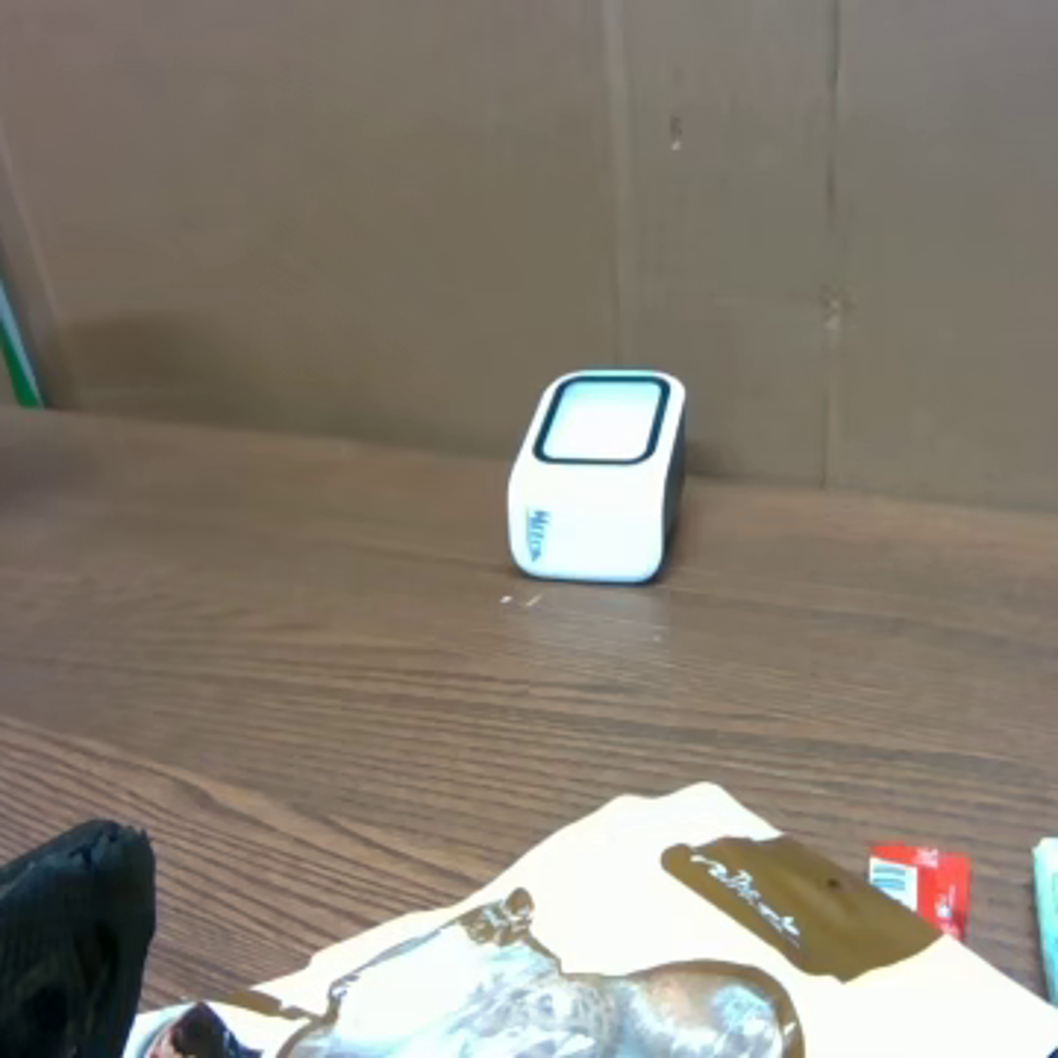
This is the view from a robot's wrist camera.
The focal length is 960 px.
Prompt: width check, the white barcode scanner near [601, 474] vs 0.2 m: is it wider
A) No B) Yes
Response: A

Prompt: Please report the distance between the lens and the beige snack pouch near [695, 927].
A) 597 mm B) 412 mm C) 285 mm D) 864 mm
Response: C

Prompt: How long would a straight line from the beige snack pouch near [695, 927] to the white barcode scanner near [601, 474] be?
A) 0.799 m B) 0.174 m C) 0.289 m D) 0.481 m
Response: C

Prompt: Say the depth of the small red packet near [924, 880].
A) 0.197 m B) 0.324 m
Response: B

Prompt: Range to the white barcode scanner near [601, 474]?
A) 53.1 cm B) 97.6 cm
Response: A

